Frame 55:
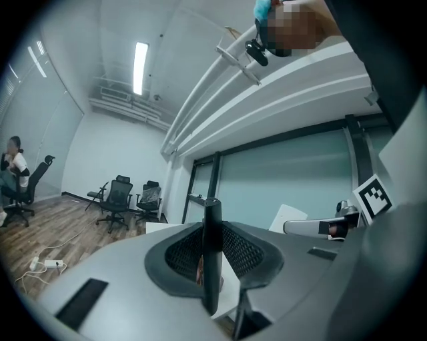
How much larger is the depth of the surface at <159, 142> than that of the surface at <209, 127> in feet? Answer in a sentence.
My estimate is 5.0 feet.

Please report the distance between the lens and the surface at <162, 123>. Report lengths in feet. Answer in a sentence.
The camera is 8.5 feet from the surface at <162, 123>.

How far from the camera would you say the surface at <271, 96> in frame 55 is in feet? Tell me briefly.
Maybe 2.3 feet.

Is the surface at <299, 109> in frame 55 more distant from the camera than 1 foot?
Yes

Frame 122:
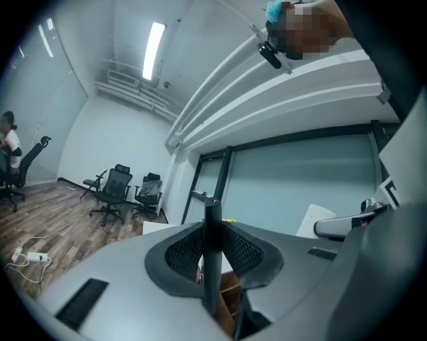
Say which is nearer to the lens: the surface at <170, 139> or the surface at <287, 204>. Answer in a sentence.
That would be the surface at <287, 204>.

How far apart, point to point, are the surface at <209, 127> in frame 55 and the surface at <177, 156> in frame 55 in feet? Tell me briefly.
~5.9 feet

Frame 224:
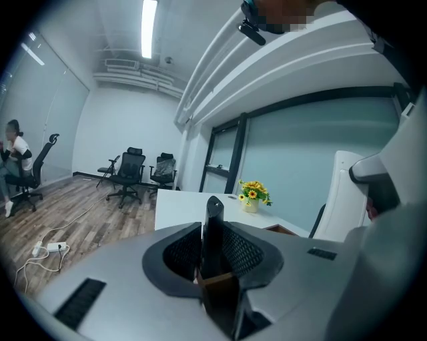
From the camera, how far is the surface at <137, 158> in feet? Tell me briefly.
Roughly 6.3 feet from the viewpoint.

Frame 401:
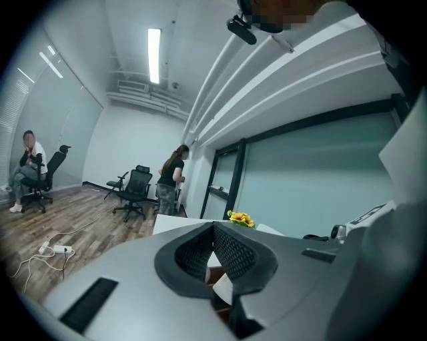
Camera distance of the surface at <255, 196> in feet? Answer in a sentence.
It's roughly 3.6 feet from the lens.

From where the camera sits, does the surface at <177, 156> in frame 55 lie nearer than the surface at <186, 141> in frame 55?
No

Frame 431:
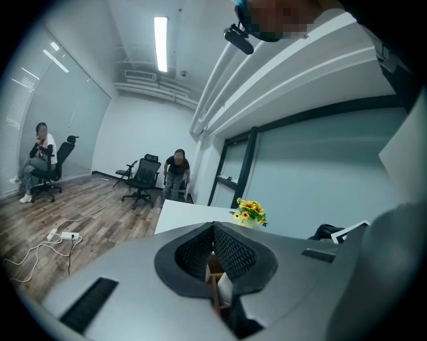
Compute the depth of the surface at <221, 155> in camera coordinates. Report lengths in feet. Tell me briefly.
About 7.2 feet from the camera.

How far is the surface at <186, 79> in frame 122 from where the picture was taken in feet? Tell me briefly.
About 5.8 feet from the camera.

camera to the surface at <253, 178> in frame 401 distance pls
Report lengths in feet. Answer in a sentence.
It's 4.0 feet away.

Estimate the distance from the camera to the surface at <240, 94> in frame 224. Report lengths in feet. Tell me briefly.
Close to 3.2 feet.

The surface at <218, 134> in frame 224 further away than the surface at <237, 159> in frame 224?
Yes

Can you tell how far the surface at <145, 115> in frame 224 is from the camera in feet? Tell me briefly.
Somewhere near 7.3 feet.

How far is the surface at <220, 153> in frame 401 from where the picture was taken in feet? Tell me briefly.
6.7 feet.

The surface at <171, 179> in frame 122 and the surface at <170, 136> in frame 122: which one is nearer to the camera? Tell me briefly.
The surface at <170, 136> in frame 122.

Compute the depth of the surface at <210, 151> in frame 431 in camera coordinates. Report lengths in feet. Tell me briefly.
Maybe 7.0 feet.

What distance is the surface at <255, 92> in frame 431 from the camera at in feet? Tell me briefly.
Somewhere near 3.0 feet.

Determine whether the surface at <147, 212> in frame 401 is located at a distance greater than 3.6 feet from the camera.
Yes

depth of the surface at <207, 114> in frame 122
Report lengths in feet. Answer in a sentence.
It's about 3.9 feet away.

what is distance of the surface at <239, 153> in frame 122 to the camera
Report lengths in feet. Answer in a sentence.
I'd say 4.7 feet.

